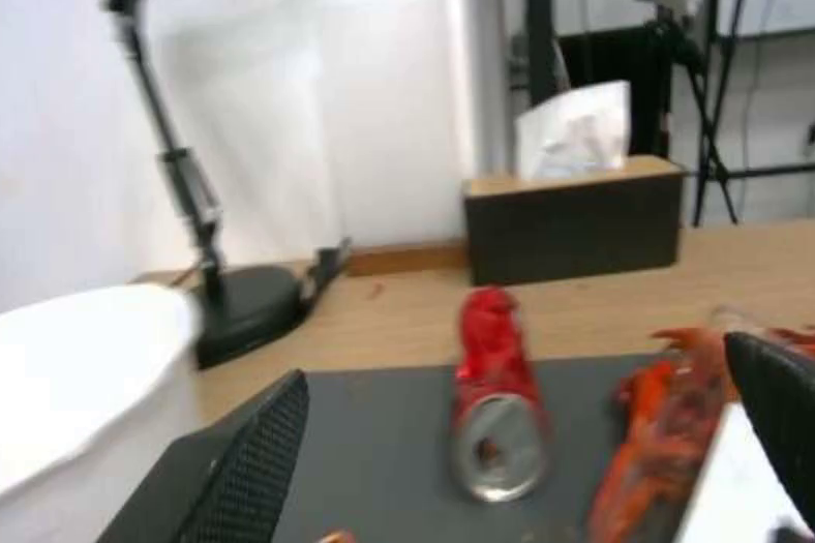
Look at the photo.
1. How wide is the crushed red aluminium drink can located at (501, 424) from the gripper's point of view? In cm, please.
5.1 cm.
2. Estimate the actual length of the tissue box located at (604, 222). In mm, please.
220 mm.
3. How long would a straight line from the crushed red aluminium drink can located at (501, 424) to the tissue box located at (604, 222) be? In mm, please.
284 mm.
